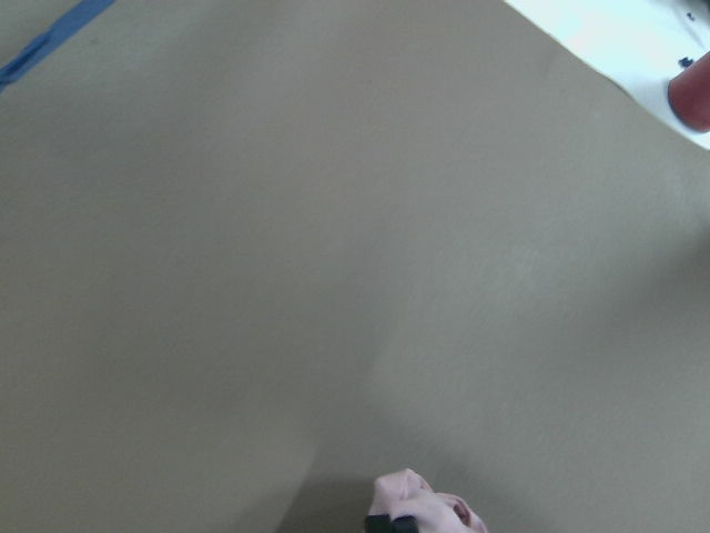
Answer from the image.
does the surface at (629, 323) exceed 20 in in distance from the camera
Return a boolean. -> false
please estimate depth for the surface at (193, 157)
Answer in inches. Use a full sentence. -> Seen from the camera, the surface at (193, 157) lies at a depth of 9.0 in.
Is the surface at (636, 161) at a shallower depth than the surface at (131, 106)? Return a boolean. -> false
